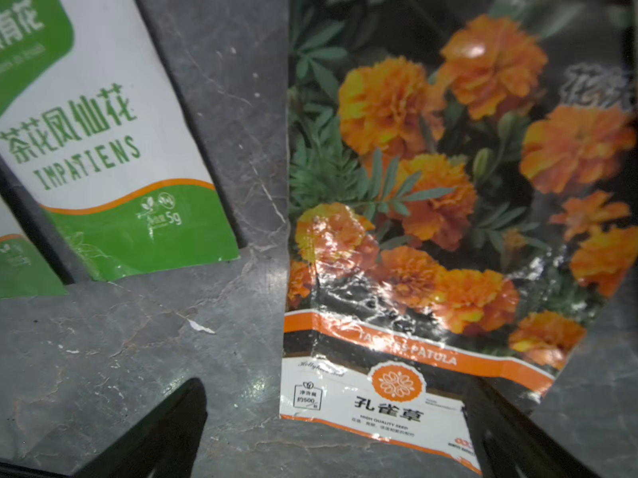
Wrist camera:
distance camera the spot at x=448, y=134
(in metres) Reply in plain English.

The depth of the spot at x=448, y=134 is 0.077 m.

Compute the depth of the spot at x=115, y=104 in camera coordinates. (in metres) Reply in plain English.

The distance between the lens and the spot at x=115, y=104 is 0.109 m.

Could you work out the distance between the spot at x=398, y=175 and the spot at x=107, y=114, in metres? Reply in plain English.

The spot at x=398, y=175 and the spot at x=107, y=114 sit about 0.115 m from each other.

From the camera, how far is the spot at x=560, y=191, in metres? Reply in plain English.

The spot at x=560, y=191 appears at a camera distance of 0.075 m.

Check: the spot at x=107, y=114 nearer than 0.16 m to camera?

Yes.

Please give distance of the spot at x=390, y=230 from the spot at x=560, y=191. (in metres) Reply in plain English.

The spot at x=390, y=230 and the spot at x=560, y=191 are 0.052 m apart.

